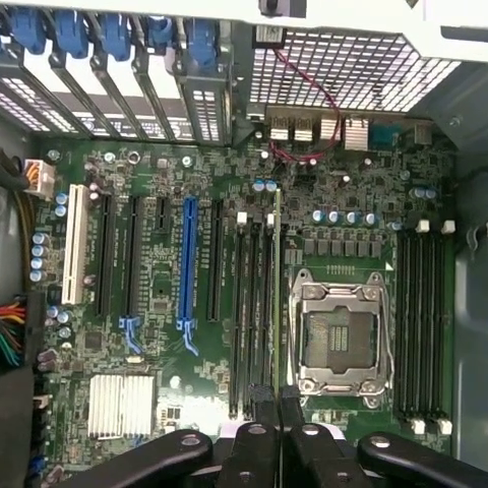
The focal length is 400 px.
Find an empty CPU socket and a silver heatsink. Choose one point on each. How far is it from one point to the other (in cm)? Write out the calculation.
Empty CPU socket: pixel (338, 334), depth ≈ 30.1 cm
Silver heatsink: pixel (122, 404), depth ≈ 28.5 cm
Gap in the image plane ≈ 16.4 cm
Depth gap = 30.1 - 28.5 = 1.6 cm
Total distance = sqrt(gap in the image plane^2 + depth gap^2) = sqrt(16.4^2 + 1.6^2) = 16.5 cm
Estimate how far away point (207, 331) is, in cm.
29.8
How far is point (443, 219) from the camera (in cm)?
31.3
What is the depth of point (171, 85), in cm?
21.3
